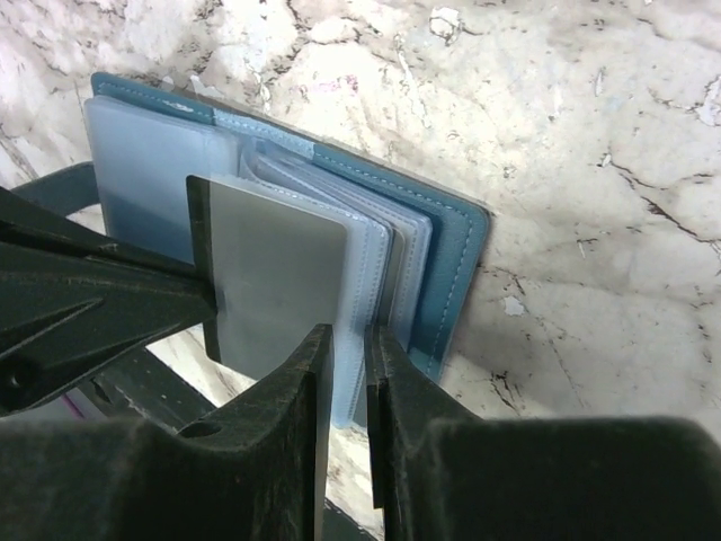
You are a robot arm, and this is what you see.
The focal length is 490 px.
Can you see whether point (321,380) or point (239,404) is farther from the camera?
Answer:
That's point (321,380).
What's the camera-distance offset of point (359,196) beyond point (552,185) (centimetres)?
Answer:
Approximately 2.4 cm.
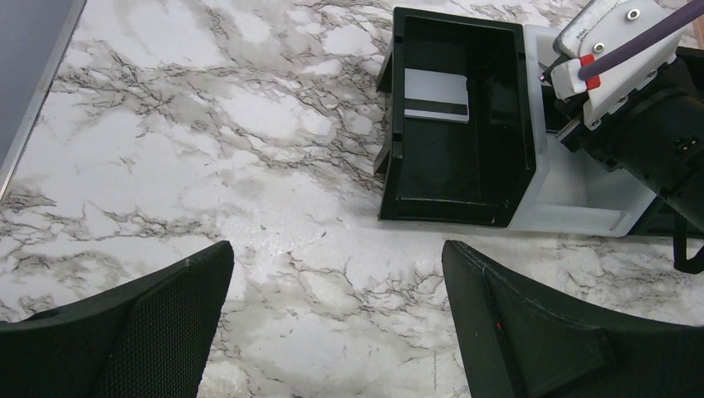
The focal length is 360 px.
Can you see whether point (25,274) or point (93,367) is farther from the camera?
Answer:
That's point (25,274).
